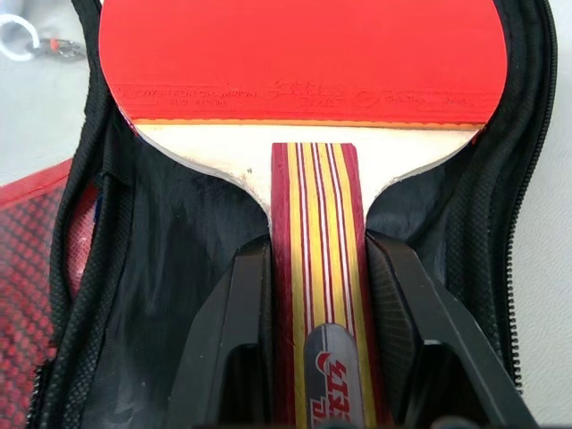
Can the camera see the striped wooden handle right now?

Yes

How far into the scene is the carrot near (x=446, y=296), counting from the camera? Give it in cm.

I can't answer that: there isn't a carrot in the photo.

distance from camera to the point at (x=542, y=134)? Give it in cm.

I'd estimate 12.1 cm.

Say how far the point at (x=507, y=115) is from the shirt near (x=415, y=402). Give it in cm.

I'd need a view that shows the shirt, and this one doesn't.

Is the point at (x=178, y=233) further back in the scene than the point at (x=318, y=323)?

Yes

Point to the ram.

I don't see any ram in this image.

